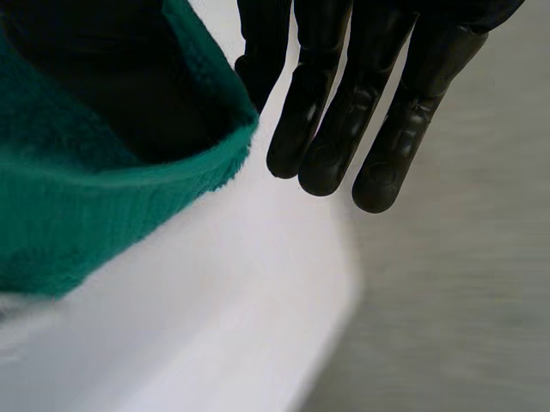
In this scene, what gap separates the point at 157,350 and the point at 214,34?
0.380 m

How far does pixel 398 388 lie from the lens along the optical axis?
0.722m

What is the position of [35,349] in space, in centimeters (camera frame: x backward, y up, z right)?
(-22.7, -9.9, -16.0)

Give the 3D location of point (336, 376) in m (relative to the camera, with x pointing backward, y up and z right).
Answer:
(-0.798, -0.411, 0.153)

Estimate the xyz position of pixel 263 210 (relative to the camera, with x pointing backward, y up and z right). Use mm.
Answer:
(-478, -11, -12)

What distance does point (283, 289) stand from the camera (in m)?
0.491

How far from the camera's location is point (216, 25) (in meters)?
0.445

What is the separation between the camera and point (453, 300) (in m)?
0.610

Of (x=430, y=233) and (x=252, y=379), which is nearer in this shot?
(x=252, y=379)

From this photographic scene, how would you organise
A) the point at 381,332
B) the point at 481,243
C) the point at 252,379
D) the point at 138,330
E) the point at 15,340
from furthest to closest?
the point at 381,332, the point at 481,243, the point at 252,379, the point at 138,330, the point at 15,340

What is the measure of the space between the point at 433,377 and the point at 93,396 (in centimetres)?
65.6

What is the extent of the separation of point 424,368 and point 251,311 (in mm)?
466

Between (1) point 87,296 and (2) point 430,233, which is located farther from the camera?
(2) point 430,233

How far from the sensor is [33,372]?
8.83 inches

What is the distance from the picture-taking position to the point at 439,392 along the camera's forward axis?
2.221ft

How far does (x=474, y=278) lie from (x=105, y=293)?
0.577 metres

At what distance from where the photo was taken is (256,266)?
1.458 feet

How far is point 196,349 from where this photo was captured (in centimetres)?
34.1

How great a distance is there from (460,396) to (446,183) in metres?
0.432

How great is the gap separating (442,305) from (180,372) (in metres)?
0.504

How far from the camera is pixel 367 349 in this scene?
2.406 feet

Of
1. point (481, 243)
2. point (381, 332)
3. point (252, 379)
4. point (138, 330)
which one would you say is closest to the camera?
point (138, 330)

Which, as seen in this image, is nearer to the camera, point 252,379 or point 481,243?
point 252,379
